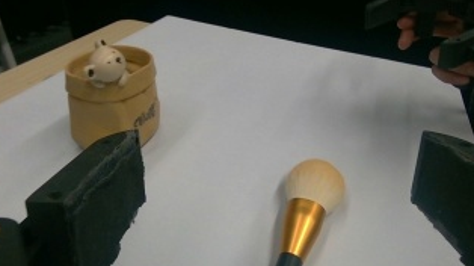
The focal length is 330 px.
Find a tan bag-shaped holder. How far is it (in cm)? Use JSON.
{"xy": [110, 95], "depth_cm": 26.3}
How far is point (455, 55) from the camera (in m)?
0.262
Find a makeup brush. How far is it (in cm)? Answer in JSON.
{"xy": [302, 225], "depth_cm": 23.2}
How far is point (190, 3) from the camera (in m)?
0.990
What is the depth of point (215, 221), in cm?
25.4
